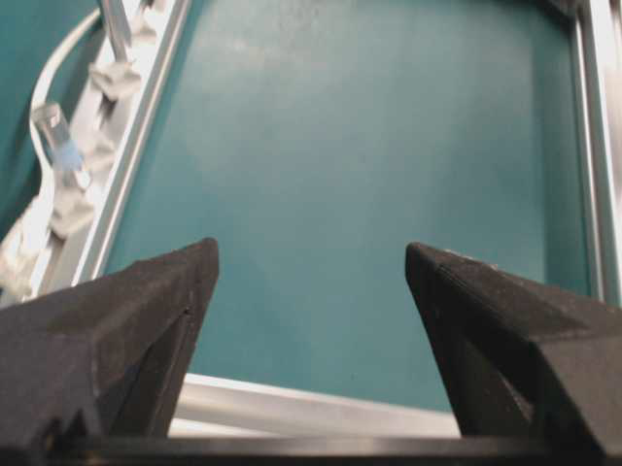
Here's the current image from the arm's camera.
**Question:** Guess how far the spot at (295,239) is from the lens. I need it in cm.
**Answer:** ~31.6 centimeters

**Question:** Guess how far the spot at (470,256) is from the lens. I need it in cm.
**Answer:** ~31.8 centimeters

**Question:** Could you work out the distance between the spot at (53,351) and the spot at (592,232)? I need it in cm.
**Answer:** ~29.7 centimeters

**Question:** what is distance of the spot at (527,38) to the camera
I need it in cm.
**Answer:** ~39.2 centimeters

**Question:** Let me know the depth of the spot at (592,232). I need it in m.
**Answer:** ~0.320 meters

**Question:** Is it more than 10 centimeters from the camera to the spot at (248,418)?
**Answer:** Yes

